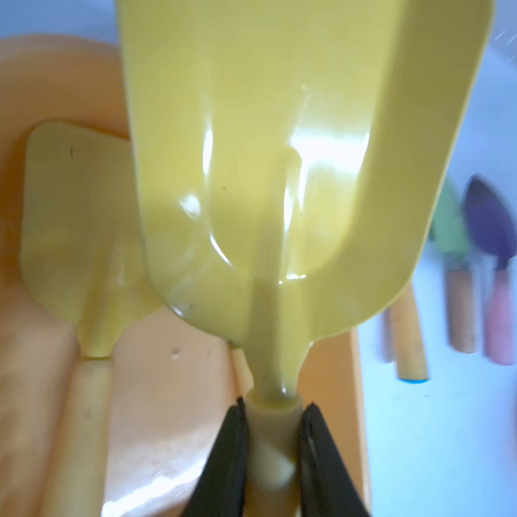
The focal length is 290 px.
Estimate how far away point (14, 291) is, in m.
0.127
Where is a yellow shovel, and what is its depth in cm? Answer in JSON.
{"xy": [82, 272], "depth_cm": 14.1}
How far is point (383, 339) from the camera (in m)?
0.260
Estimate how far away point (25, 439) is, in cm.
12.8
